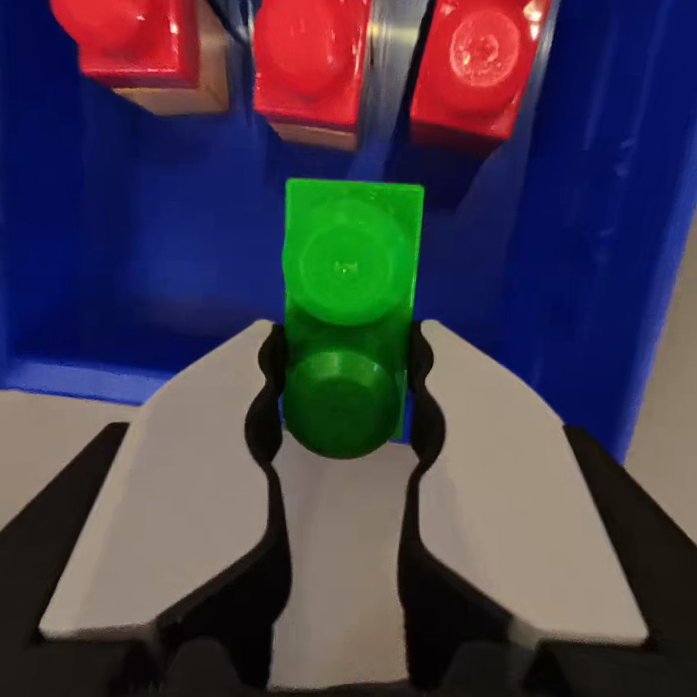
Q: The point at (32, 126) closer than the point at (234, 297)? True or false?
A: true
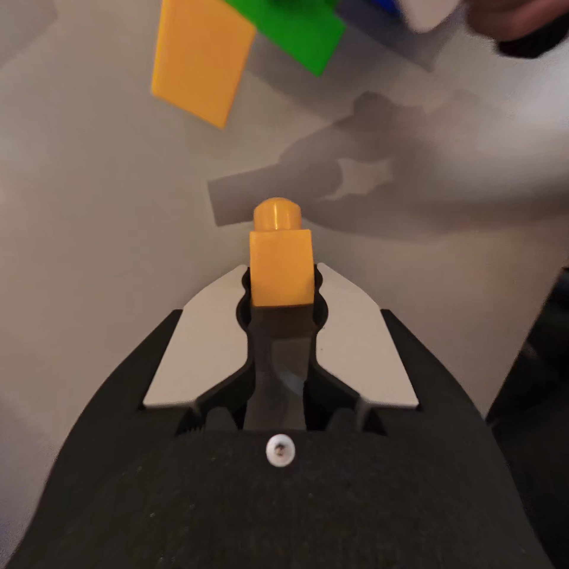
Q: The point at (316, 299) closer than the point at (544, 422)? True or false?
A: true
